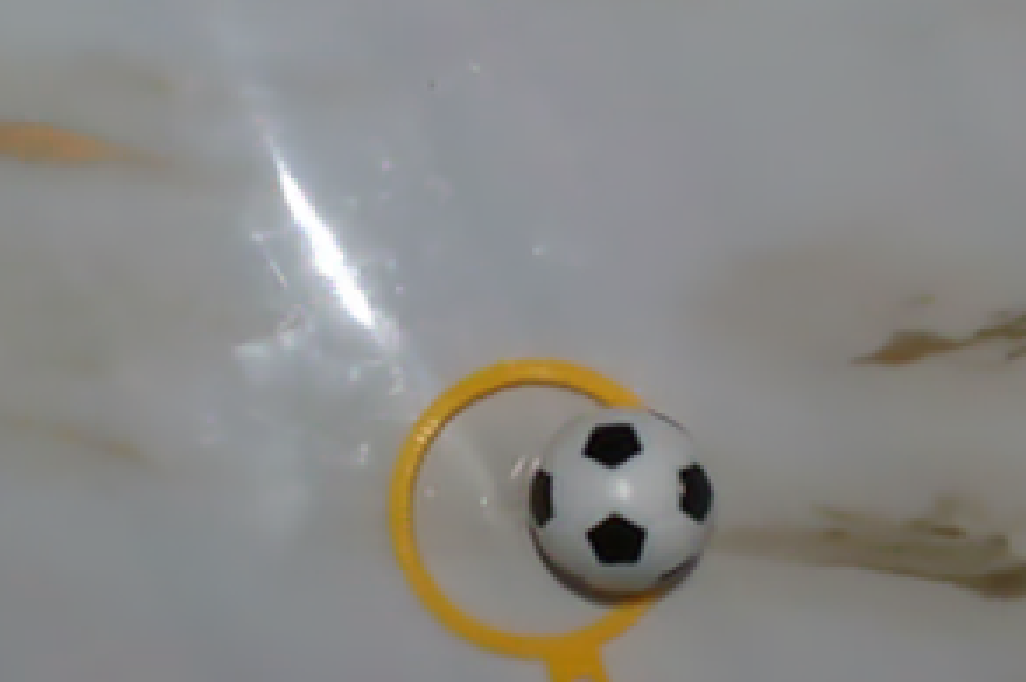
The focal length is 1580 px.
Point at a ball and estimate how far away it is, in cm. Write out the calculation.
Position in the image: (621, 487)
Opposite edges: (530, 503), (712, 503)
Size in pixels = 712 - 530 = 182 px
True size ≈ 3.3 cm
Depth = focal length * true size / size in pixels = 1580 * 3.3 / 182 = 28.6 cm
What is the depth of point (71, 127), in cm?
32.6
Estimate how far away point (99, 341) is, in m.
0.324
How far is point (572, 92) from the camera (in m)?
0.324
